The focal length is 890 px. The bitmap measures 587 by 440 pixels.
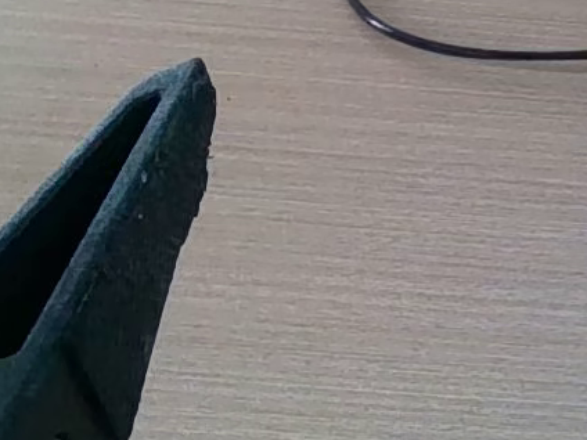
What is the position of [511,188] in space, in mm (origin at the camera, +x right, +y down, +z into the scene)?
(72, -10, 290)

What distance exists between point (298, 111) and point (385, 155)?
3.7 centimetres

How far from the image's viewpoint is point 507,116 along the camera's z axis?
30.7 centimetres

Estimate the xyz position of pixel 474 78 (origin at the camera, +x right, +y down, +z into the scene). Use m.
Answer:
(0.066, -0.052, 0.318)

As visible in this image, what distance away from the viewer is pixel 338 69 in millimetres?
327

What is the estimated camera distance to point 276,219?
0.29m

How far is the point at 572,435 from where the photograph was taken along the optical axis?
24.1cm

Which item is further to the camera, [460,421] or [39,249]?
[460,421]

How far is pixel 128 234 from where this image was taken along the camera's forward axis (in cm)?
9.2

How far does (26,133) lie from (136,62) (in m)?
0.04

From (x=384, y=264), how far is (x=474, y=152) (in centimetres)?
5.4

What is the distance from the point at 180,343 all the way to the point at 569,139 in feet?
0.47

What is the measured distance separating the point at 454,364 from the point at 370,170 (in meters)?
0.07

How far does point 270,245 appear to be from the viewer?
287 millimetres

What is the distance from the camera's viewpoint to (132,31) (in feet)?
1.14

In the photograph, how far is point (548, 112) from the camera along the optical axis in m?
0.31

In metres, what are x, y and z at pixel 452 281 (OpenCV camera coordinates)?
(0.049, 0.019, 0.273)

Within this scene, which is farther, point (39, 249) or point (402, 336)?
point (402, 336)

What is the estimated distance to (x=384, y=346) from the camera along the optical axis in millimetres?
263
